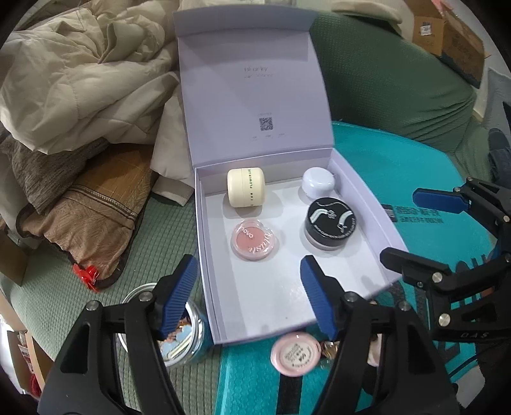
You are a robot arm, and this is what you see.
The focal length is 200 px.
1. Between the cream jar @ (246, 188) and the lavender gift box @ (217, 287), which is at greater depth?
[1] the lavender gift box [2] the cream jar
[2]
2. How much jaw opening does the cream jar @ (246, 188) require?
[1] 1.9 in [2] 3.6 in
[1]
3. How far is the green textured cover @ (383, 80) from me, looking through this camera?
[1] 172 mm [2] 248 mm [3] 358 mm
[3]
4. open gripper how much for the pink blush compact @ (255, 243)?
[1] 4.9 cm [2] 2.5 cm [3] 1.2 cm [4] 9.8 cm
[1]
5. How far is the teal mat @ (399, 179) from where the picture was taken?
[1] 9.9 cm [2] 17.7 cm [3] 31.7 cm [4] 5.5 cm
[3]
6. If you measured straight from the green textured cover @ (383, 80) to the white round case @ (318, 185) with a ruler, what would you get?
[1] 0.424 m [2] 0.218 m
[1]
